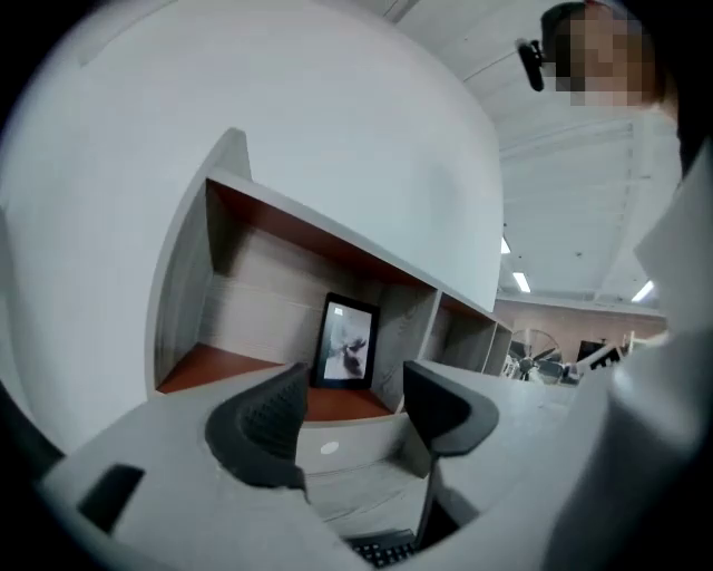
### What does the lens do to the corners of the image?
The wide-angle lens leaves the corners dark and makes straight edges look curved.

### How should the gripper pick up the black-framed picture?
Grip it gently by the edges of its frame so the front isn't pressed or scratched.

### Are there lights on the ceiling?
Yes, there are.

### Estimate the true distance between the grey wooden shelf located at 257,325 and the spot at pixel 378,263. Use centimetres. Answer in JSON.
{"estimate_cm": 20.9}

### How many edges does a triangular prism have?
Nine edges

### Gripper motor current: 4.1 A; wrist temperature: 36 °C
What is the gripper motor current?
The gripper motor current is 4.1 A.

